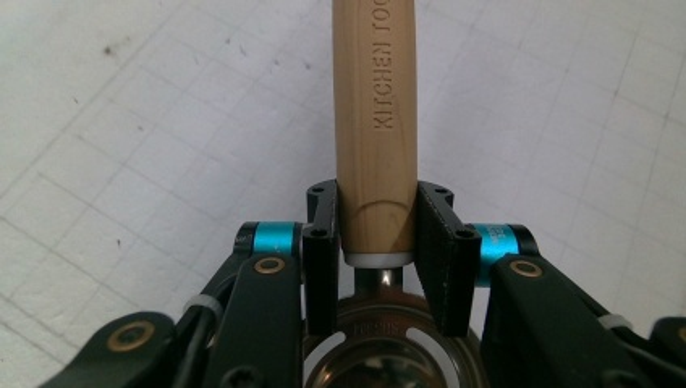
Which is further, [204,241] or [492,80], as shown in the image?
[492,80]

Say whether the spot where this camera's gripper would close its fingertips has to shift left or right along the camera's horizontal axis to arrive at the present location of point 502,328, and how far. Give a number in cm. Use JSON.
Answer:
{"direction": "right", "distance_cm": 2.2}

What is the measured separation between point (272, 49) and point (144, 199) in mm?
85

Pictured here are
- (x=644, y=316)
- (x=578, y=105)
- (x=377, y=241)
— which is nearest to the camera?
(x=377, y=241)

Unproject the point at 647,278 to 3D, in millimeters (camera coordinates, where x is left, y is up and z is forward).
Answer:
(-116, -32, 133)

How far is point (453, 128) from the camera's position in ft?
0.491

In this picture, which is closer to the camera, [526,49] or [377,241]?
[377,241]

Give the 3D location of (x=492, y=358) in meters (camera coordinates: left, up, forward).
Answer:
(-0.032, -0.035, 0.074)

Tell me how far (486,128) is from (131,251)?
149 mm

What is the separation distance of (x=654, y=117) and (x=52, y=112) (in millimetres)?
260

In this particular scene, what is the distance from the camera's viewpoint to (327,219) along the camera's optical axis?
8.1 cm

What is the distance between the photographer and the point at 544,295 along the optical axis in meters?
0.063

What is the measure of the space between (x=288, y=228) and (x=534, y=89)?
0.137 meters

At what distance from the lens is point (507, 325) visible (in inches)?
2.60

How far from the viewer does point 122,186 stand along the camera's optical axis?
0.443 ft

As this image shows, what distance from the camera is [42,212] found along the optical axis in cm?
13.0

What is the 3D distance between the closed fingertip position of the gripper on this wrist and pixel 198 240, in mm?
66

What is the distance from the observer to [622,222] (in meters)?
0.140

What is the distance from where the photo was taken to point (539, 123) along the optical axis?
0.152m

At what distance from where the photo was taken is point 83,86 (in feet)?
0.487

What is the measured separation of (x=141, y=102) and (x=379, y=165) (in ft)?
0.372

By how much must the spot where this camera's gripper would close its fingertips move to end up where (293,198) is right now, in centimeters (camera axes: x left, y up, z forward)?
(2.9, 0.6, 2.3)

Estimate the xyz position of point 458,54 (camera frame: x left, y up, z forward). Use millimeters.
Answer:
(-54, 65, 163)

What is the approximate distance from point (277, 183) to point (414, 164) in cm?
6.1

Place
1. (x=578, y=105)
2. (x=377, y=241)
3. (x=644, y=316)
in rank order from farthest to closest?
1. (x=578, y=105)
2. (x=644, y=316)
3. (x=377, y=241)

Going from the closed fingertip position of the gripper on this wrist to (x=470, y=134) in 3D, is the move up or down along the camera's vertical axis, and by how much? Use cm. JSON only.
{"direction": "up", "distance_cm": 3.3}
